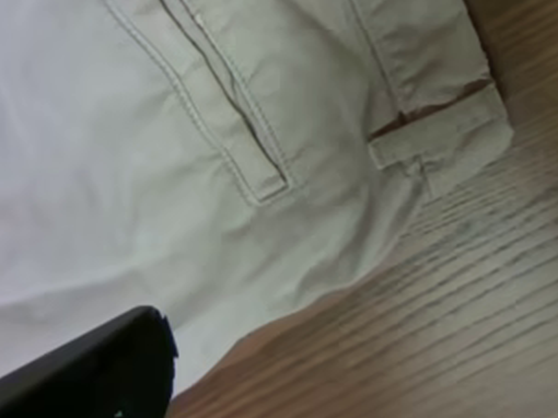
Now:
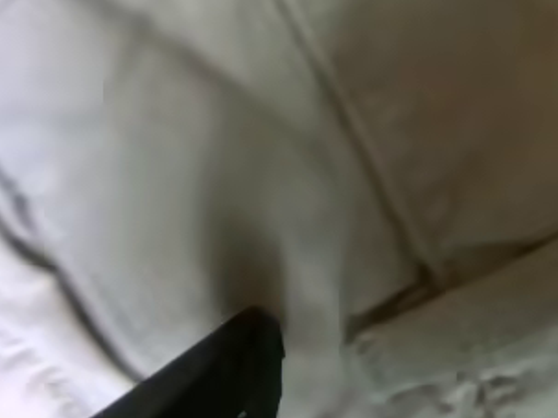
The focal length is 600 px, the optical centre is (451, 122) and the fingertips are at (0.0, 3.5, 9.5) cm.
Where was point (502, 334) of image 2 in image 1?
[432, 142]
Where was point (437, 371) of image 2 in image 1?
[404, 156]
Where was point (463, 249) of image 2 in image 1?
[417, 107]
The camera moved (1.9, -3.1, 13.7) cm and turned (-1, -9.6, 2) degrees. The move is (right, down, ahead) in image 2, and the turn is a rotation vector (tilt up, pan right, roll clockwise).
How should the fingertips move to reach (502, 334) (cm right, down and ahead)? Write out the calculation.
In image 1: (432, 142)
Lens distortion: small
With the camera's turn undone = (432, 142) rotated by (1, 9.6, -2) degrees = (534, 131)
Disparity in y = 131 − 334 = -203 px
Pixels from centre = 131 − 122 = 9 px
Depth = (focal length × move down − pixels from centre × move ahead) ÷ disparity = (600 × (-3.1) − 9 × 13.7) ÷ (-203) = (-1860 − 123.3) ÷ (-203) = -1983.3 ÷ (-203) = 9.8 cm
Right of the camera = (x − centre x) × depth ÷ focal length = (502 − 451) × 9.8 ÷ 600 = 0.8 cm
Down from the camera = (y − centre y) × depth ÷ focal length = (334 − 122) × 9.8 ÷ 600 = 3.5 cm
From the fingertips = (right, down, depth) − fingertips = (0.8, 3.5, 9.8) − (0.0, 3.5, 9.5) = (0.8, 0.0, 0.3) cm
If I closed now, would that point be between the fingertips? yes
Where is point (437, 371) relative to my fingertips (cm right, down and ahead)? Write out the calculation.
In image 1: (404, 156)
Lens distortion: small
With the camera's turn undone = (404, 156) rotated by (1, 9.6, -2) degrees = (506, 145)
Disparity in y = 145 − 371 = -226 px
Pixels from centre = 145 − 122 = 23 px
Depth = (focal length × move down − pixels from centre × move ahead) ÷ disparity = (600 × (-3.1) − 23 × 13.7) ÷ (-226) = (-1860 − 315.1) ÷ (-226) = -2175.1 ÷ (-226) = 9.6 cm
Right of the camera = (x − centre x) × depth ÷ focal length = (437 − 451) × 9.6 ÷ 600 = -0.2 cm
Down from the camera = (y − centre y) × depth ÷ focal length = (371 − 122) × 9.6 ÷ 600 = 4.0 cm
From the fingertips = (right, down, depth) − fingertips = (-0.2, 4.0, 9.6) − (0.0, 3.5, 9.5) = (-0.2, 0.5, 0.1) cm
If I closed now, would that point be between the fingertips? yes
